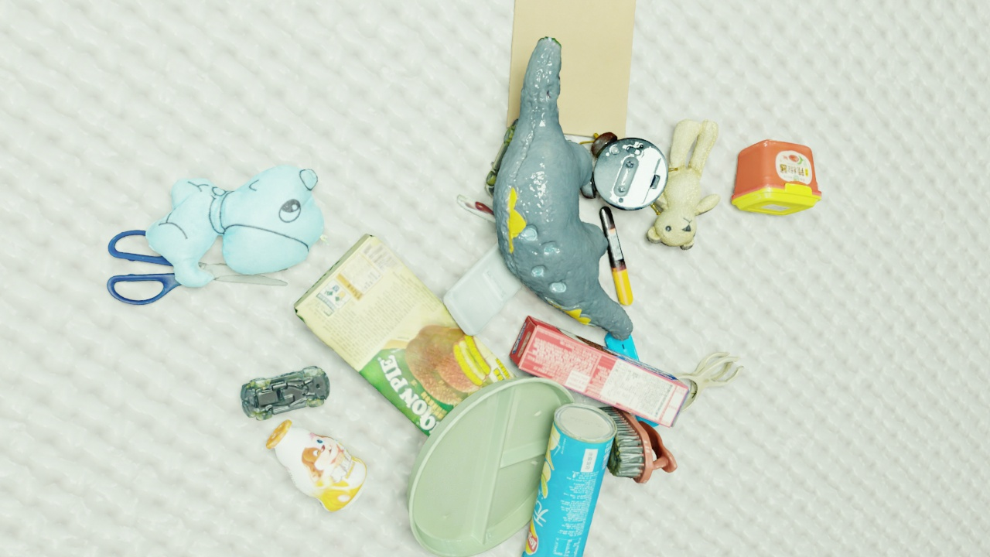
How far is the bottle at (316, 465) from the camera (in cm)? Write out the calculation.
Opposite edges: (274, 430), (356, 496)
True size across the line of sight ~ 11.2 cm
Size in the image = sqrt((356 - 274)**2 + (496 - 430)**2) = 105 px
Focal length ~ 710 px
Distance = focal length * true size / size in the image = 710 * 11.2 / 105 = 75.7 cm
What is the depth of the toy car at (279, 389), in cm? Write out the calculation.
Opposite edges: (241, 404), (329, 383)
True size across the line of sight ~ 9.5 cm
Size in the image = sqrt((329 - 241)**2 + (404 - 383)**2) = 90 px
Distance = focal length * true size / size in the image = 710 * 9.5 / 90 = 74.9 cm
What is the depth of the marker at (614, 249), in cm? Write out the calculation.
Opposite edges: (604, 206), (627, 305)
True size across the line of sight ~ 12.4 cm
Size in the image = sqrt((627 - 604)**2 + (305 - 206)**2) = 102 px
Distance = focal length * true size / size in the image = 710 * 12.4 / 102 = 86.3 cm
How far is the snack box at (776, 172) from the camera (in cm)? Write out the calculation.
Opposite edges: (733, 192), (821, 192)
True size across the line of sight ~ 11.0 cm
Size in the image = 821 - 733 = 88 px
Distance = focal length * true size / size in the image = 710 * 11.0 / 88 = 88.8 cm
